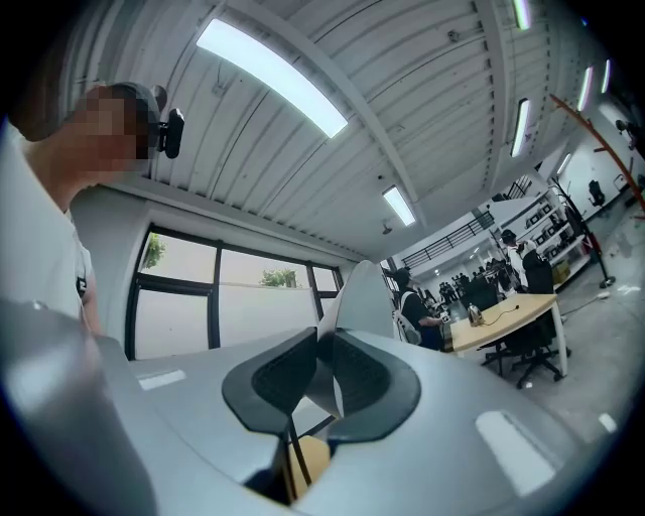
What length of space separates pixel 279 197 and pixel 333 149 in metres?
0.877

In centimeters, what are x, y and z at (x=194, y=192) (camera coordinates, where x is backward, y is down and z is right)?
(-141.2, -72.5, -154.8)

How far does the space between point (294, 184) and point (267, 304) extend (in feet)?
5.415

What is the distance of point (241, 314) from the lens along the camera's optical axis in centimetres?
167.1

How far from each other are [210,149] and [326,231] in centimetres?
212.3

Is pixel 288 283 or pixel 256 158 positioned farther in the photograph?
pixel 288 283

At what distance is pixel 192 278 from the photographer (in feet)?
4.677

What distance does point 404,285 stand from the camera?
1.523 m

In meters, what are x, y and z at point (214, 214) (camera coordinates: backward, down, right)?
(-1.559, -0.475, -1.315)

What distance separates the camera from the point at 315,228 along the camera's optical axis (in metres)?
2.633

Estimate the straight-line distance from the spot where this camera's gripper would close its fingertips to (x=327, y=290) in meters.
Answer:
3.051

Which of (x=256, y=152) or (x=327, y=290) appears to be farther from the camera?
(x=327, y=290)

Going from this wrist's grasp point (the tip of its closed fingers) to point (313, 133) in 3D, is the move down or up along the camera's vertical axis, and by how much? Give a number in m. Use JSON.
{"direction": "up", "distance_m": 1.231}

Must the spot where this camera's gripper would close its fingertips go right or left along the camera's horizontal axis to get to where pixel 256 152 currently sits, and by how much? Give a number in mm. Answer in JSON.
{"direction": "left", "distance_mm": 667}

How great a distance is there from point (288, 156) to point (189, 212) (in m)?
1.311

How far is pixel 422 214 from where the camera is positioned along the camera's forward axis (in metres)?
2.609

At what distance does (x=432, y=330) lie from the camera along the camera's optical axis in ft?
3.877

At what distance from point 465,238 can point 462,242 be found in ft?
0.898

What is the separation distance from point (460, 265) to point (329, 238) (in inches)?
336.90

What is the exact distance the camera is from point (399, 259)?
7066 mm

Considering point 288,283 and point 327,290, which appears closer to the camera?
point 288,283

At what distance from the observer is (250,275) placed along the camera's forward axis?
2044mm

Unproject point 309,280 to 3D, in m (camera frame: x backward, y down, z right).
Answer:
(-2.866, 0.515, -0.269)

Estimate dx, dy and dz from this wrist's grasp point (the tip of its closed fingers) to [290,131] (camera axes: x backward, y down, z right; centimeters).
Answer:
(-108.2, -120.7, -30.6)

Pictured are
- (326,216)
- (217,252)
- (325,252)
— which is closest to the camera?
(217,252)

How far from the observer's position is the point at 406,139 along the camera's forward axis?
4.699ft

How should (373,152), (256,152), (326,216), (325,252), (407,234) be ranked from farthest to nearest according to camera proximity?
(407,234) → (325,252) → (326,216) → (373,152) → (256,152)
